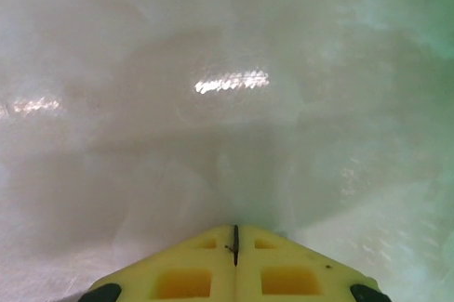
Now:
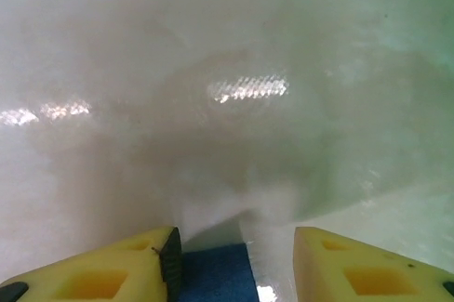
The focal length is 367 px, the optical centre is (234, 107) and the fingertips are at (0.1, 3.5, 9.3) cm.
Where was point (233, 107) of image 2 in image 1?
[203, 90]
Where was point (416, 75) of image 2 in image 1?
[397, 56]
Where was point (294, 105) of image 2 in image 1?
[268, 89]
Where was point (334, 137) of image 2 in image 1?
[312, 123]
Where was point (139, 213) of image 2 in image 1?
[103, 210]
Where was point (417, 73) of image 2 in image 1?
[398, 54]
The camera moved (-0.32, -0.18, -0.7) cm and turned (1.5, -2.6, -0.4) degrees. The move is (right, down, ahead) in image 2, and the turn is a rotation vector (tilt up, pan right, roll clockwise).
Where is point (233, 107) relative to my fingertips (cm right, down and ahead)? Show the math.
Same point in image 1: (203, 90)
Lens distortion: small
Corrected for the turn = (203, 90) rotated by (-1.5, 2.6, 0.4) degrees = (220, 99)
Parallax in x = 220 − 233 = -13 px
Pixels from centre = 220 − 234 = -14 px
Depth = (focal length × move right − pixels from centre × move ahead) ÷ parallax = (367 × (-0.32) − (-14) × (-0.7)) ÷ (-13) = (-117.44 − 9.8) ÷ (-13) = -127.24 ÷ (-13) = 9.8 cm
Right of the camera = (x − centre x) × depth ÷ focal length = (233 − 234) × 9.8 ÷ 367 = 0.0 cm
Down from the camera = (y − centre y) × depth ÷ focal length = (107 − 107) × 9.8 ÷ 367 = 0.0 cm
Offset = (right, down, depth) − fingertips = (0.0, 0.0, 9.8) − (0.1, 3.5, 9.3) = (-0.1, -3.5, 0.5) cm
Would closing now pinch that exact spot? no
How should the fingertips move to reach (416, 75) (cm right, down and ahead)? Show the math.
Same point in image 1: (397, 56)
Lens distortion: small
Corrected for the turn = (397, 56) rotated by (-1.5, 2.6, 0.4) degrees = (417, 66)
Parallax in y = 66 − 75 = -9 px, too small to triangulate
Depth ≈ 10.0 cm
Right of the camera = (x − centre x) × depth ÷ focal length = (416 − 234) × 10.0 ÷ 367 = 5.0 cm
Down from the camera = (y − centre y) × depth ÷ focal length = (75 − 107) × 10.0 ÷ 367 = -0.9 cm
Offset = (right, down, depth) − fingertips = (5.0, -0.9, 10.0) − (0.1, 3.5, 9.3) = (4.9, -4.4, 0.7) cm
Would closing now pinch that exact spot? no
